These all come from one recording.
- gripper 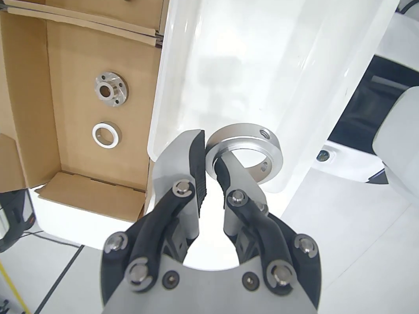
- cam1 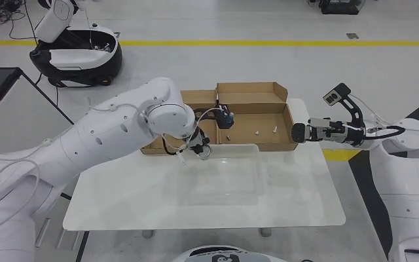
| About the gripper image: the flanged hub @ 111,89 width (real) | 59 millimeters |
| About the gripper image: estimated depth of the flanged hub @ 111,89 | 294 millimeters |
